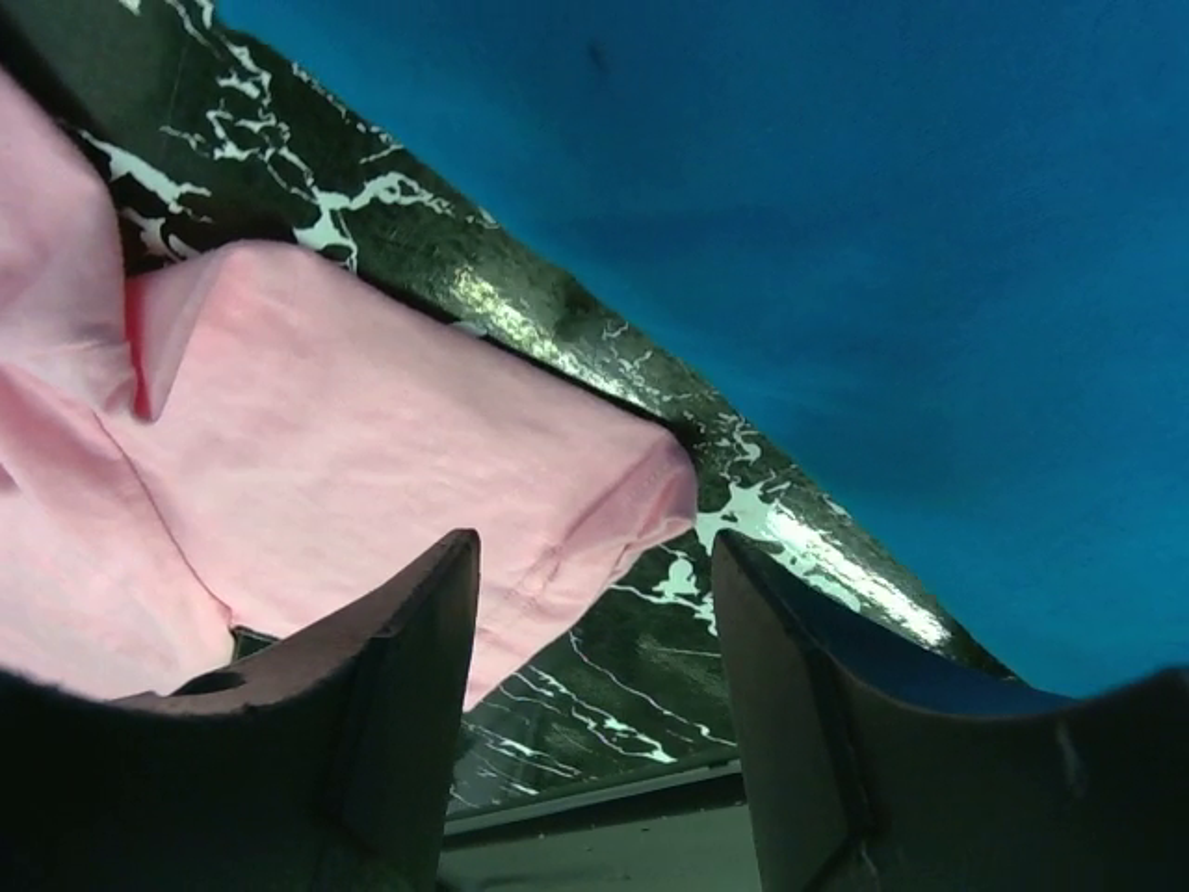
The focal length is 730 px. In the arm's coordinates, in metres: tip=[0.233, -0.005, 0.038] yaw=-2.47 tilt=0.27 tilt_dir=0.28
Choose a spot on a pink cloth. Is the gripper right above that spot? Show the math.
Pink cloth: at (303, 432)
Spot straight below the gripper: (626, 449)
Error right in the picture ≈ -0.088 m
Error up in the picture ≈ -0.012 m (measured in the arm's xy plane; from this camera angle, the point appears above the landing spot)
Picture right, in the arm's axes = (cos(yaw), sin(yaw)) = (cos(-2.47), sin(-2.47)) = (-0.783, -0.622)
Picture up, in the arm's axes = (-sin(yaw), cos(yaw)) = (0.622, -0.783)
Move = error right × picture right + error up × picture up = -0.088 × (-0.783, -0.622) + (-0.012) × (0.622, -0.783) = (0.061, 0.064) m
Goal = tip + move = (0.233, -0.005) + (0.061, 0.064) = (0.294, 0.059) m
Distance to move = √(0.061² + 0.064²) = 0.088 m
Lined up (within 0.02 m)? 0.088 ≥ 0.02, so no
